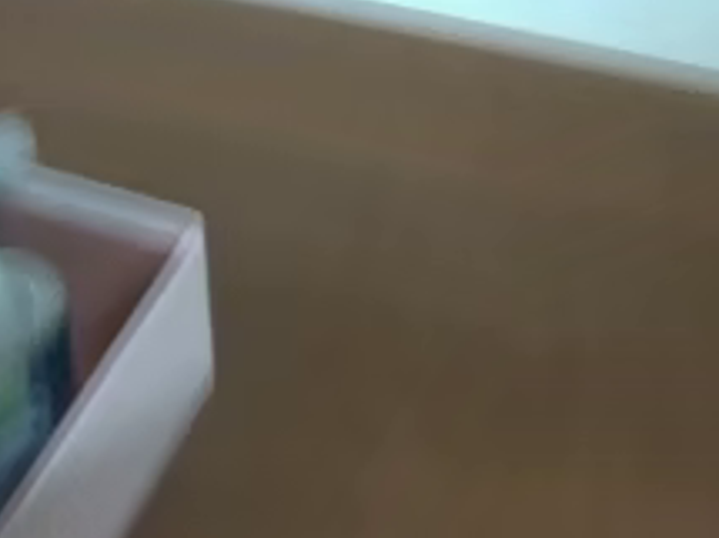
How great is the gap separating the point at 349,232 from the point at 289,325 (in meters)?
0.071

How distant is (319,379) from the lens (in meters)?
0.500

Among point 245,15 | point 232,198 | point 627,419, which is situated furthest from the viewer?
point 245,15

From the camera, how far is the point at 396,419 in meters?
0.486

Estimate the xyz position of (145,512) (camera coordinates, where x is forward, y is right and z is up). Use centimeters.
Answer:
(45.0, -8.4, -9.8)

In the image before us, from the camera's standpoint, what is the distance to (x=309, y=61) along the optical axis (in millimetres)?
670

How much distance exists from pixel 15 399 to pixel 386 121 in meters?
0.304

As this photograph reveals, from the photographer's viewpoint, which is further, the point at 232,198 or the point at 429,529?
the point at 232,198

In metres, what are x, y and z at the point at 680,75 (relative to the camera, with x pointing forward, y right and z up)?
(0.684, 0.209, 0.126)

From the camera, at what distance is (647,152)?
627mm

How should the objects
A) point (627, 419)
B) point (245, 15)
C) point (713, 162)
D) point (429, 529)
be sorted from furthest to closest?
point (245, 15) > point (713, 162) > point (627, 419) > point (429, 529)

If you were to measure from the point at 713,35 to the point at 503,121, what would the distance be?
0.154 meters

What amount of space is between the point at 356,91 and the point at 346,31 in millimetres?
61

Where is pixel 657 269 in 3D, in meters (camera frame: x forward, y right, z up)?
(0.559, 0.158, 0.000)

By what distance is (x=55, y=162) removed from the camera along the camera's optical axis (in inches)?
23.36

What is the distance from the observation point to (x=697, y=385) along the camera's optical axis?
0.505 meters

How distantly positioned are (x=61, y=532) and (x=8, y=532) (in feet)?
0.139

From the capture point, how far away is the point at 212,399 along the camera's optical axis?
1.610ft

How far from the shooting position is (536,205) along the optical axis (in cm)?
59.0

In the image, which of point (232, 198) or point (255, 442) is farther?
point (232, 198)

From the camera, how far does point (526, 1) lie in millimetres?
687

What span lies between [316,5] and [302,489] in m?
0.365
